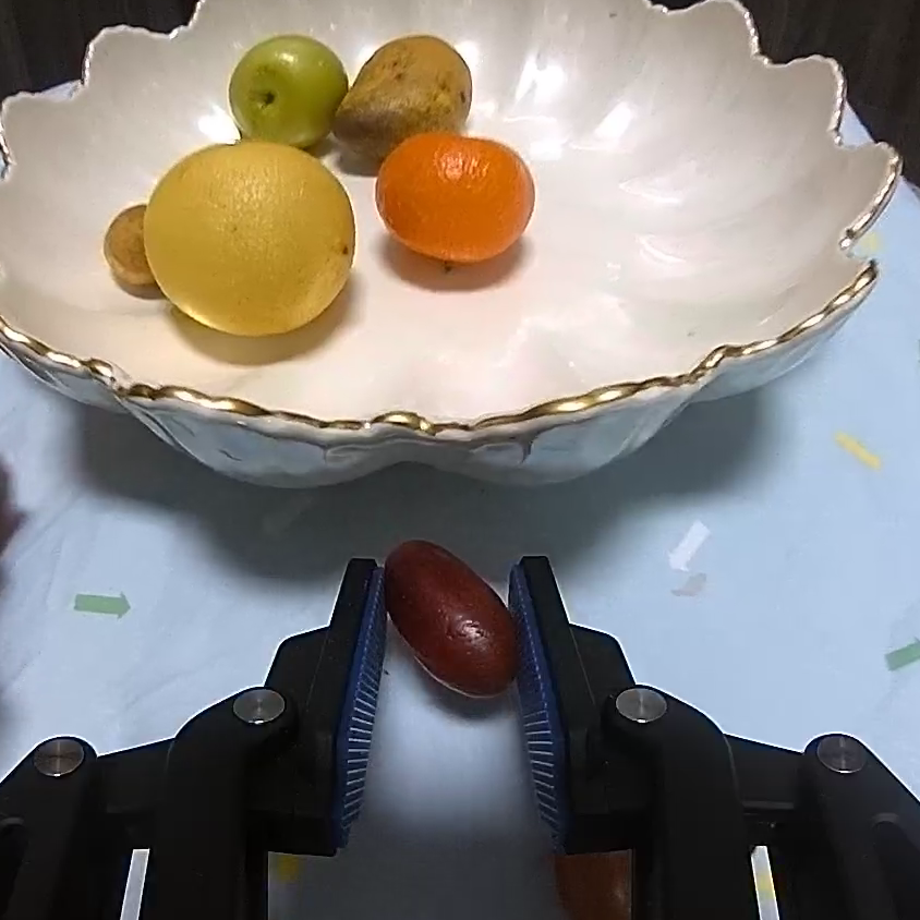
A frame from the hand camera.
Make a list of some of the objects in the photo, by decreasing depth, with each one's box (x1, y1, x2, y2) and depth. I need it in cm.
1. green apple: [228, 35, 348, 148], 23.4 cm
2. brown pear: [332, 36, 472, 165], 23.2 cm
3. reddish brown fruit: [385, 541, 517, 698], 10.6 cm

